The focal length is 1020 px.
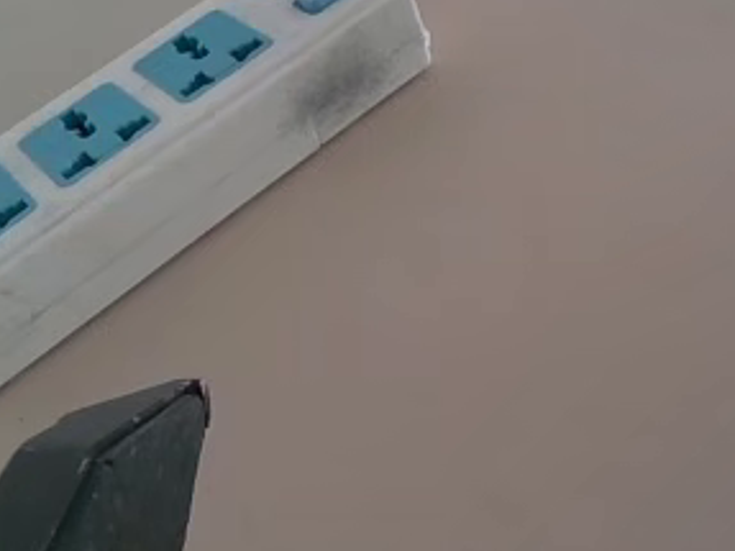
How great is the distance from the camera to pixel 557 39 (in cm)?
33.5

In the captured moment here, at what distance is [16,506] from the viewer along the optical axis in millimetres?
72

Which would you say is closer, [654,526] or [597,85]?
[654,526]

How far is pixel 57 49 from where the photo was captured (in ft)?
1.33

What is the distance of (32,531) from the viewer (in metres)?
0.07

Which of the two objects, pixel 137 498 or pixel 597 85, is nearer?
pixel 137 498

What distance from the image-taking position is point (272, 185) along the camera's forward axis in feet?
1.06

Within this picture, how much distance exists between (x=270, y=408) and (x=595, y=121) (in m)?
0.13

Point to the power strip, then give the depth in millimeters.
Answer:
[149,160], 292 millimeters

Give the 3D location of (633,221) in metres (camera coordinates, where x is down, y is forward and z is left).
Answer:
(-0.015, 0.273, -0.073)

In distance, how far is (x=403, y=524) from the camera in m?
0.23

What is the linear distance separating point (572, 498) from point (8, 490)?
17.0 centimetres

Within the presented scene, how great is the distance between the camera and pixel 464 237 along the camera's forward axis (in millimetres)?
287

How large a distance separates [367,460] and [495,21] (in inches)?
6.82

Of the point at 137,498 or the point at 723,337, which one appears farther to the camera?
the point at 723,337

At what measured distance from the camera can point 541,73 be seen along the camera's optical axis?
1.067ft

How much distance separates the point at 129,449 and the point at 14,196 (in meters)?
0.23

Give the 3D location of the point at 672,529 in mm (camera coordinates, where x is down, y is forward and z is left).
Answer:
(55, 213, -66)
